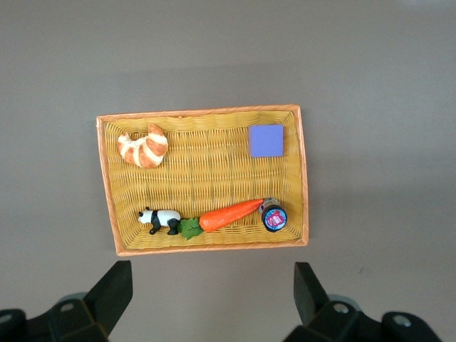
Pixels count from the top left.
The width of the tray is 0.279m.
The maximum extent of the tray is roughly 0.399m.
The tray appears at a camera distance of 0.533m.
